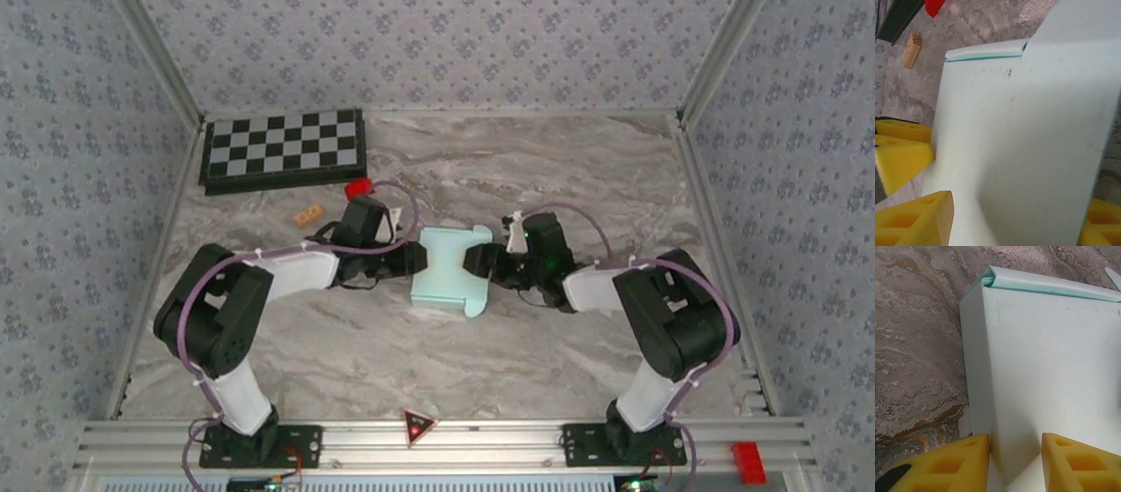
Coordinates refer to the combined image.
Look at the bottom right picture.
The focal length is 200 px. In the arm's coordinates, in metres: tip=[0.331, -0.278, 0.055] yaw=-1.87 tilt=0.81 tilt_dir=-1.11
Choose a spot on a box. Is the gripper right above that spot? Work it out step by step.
Box: pixel (1051, 359)
Going straight down, the gripper lands at: (1015, 445)
Gap right in the image ≈ 0.018 m
Gap up in the image ≈ 0.041 m
Image right, in the arm's axes = (cos(yaw), sin(yaw)) = (cos(-1.87), sin(-1.87)) = (-0.295, -0.956)
Image up, in the arm's axes = (-sin(yaw), cos(yaw)) = (0.956, -0.295)
Move = gap right × image right + gap up × image up = 0.018 × (-0.295, -0.956) + 0.041 × (0.956, -0.295) = (0.034, -0.029) m
Target = tip + move = (0.331, -0.278) + (0.034, -0.029) = (0.365, -0.307) m
Length of the move = √(0.034² + (-0.029)²) = 0.045 m
Lined up (within 0.02 m)? 0.045 ≥ 0.02, so no
